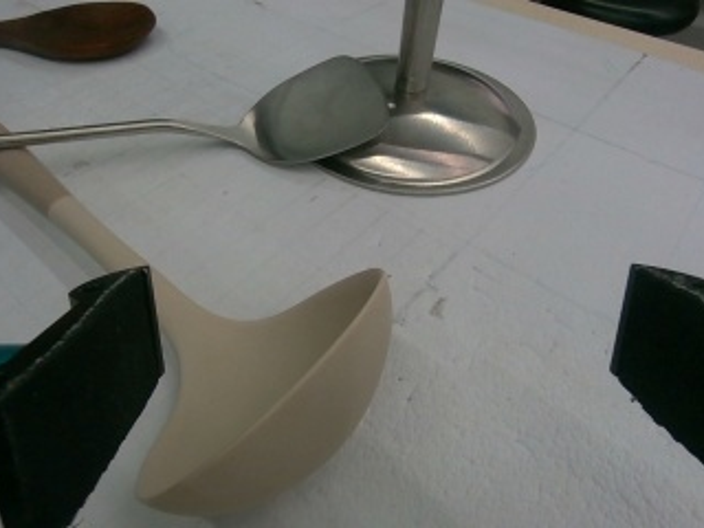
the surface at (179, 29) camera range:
36.2 cm.
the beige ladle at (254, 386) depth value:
14.9 cm.
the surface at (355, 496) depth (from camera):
14.7 cm.
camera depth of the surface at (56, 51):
31.5 cm.
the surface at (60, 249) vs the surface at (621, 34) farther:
The surface at (621, 34).
